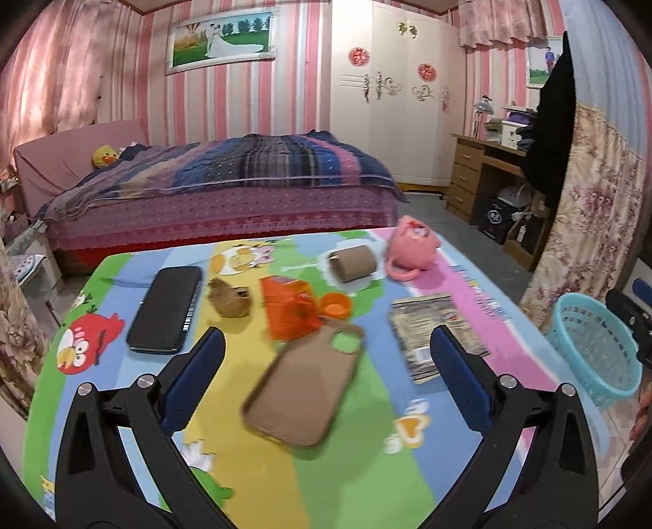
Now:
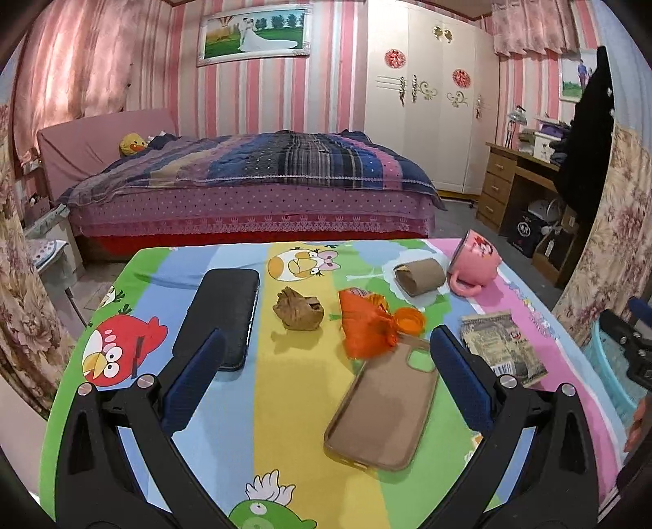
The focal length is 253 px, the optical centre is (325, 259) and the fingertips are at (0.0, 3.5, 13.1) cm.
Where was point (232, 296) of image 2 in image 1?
[177, 290]
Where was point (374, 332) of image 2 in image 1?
[294, 315]
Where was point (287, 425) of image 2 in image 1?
[212, 400]
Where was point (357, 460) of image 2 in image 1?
[271, 434]
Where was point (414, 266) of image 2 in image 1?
[344, 254]
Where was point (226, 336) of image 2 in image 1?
[168, 324]
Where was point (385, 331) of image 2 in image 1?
[305, 314]
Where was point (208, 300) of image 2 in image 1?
[158, 295]
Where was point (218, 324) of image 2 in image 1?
[163, 315]
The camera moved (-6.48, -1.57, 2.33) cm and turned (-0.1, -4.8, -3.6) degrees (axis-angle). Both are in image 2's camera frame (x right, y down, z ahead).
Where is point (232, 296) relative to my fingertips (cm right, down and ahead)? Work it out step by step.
Same point in image 1: (177, 290)
Lens distortion: too large to triangulate
Depth by eye ≈ 29.2 cm
Right of the camera ≈ -11.4 cm
Down from the camera ≈ 4.5 cm
Offset = (right, down, depth) − fingertips = (-11.4, 4.5, 29.2) − (0.0, 3.5, 13.1) = (-11.4, 1.0, 16.1) cm
Would the fingertips close on that exact spot? no
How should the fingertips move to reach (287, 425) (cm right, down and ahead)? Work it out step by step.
Same point in image 1: (212, 400)
Lens distortion: too large to triangulate
Depth by eye ≈ 17.8 cm
Right of the camera ≈ -3.3 cm
Down from the camera ≈ 14.1 cm
Offset = (right, down, depth) − fingertips = (-3.3, 14.1, 17.8) − (0.0, 3.5, 13.1) = (-3.3, 10.6, 4.7) cm
Would the fingertips close on that exact spot? no
